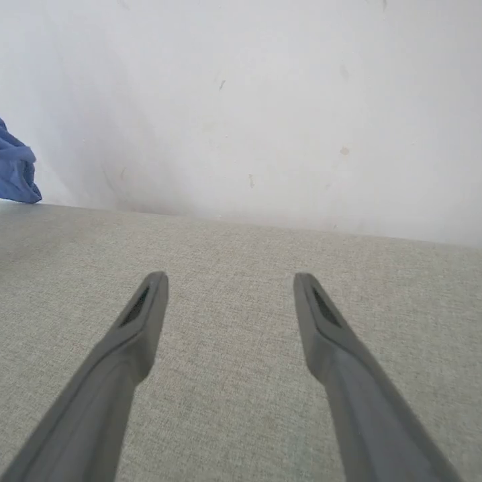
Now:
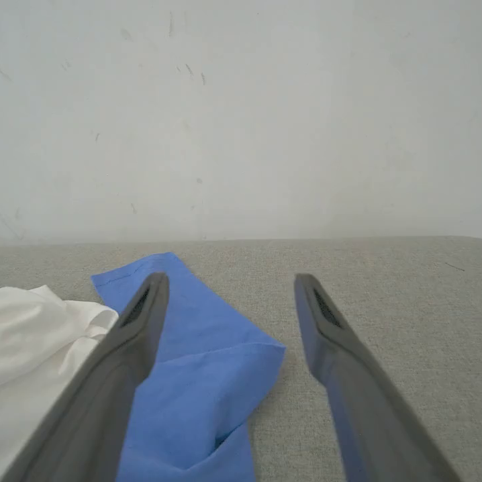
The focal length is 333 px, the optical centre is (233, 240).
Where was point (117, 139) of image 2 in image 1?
[245, 88]
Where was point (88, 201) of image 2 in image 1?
[199, 166]
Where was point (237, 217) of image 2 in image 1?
[388, 205]
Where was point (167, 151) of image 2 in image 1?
[309, 107]
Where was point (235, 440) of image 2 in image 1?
out of view
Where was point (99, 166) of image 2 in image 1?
[217, 124]
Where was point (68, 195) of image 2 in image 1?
[178, 156]
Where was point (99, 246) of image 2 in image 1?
[211, 225]
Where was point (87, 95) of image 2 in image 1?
[215, 27]
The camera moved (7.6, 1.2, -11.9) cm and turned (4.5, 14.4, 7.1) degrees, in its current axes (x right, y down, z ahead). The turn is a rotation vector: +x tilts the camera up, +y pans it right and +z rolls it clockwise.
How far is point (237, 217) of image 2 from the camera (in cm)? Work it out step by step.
Same point in image 1: (388, 205)
Lens distortion: small
Without the rotation = (388, 205) rotated by (-4.5, -14.4, -7.1) degrees = (291, 221)
Parallax in x = 291 - 237 = 54 px
Pixels from centre = 291 - 233 = 58 px
Depth = (focal length * move right - pixels from centre * move ahead) / parallax = (333 * 7.6 - 58 * (-11.9)) / 54 = (2530.8 - (-690.2)) / 54 = 3221 / 54 = 59.6 cm
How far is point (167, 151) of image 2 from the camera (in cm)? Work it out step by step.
Same point in image 1: (309, 107)
Lens distortion: small
Without the rotation = (309, 107) rotated by (-4.5, -14.4, -7.1) degrees = (209, 136)
Parallax in x = 209 - 167 = 42 px
Pixels from centre = 209 - 233 = -24 px
Depth = (focal length * move right - pixels from centre * move ahead) / parallax = (333 * 7.6 - (-24) * (-11.9)) / 42 = (2530.8 - 285.6) / 42 = 2245.2 / 42 = 53.5 cm
